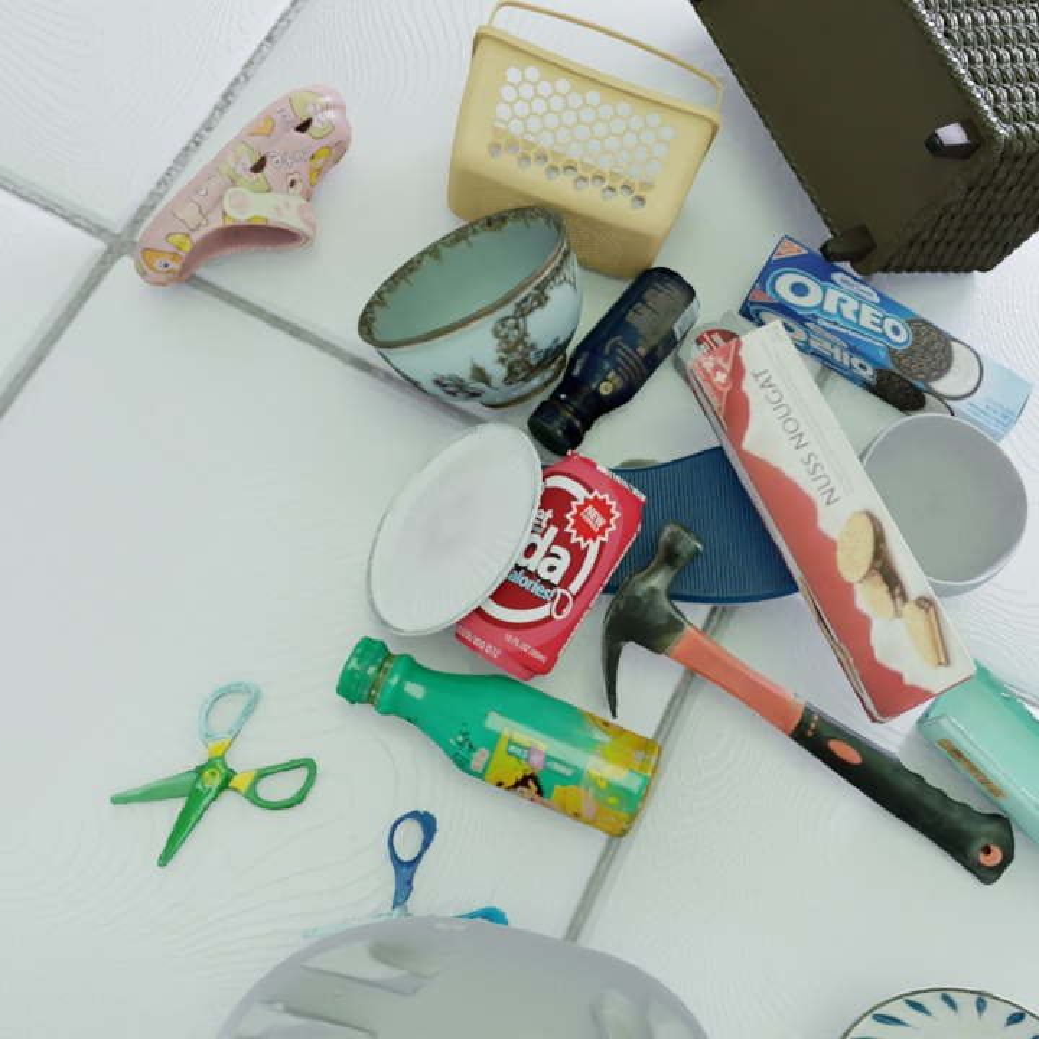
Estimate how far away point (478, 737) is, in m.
0.825
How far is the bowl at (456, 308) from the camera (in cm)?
92.5
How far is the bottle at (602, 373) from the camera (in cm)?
96.7
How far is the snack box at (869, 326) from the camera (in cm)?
102.0
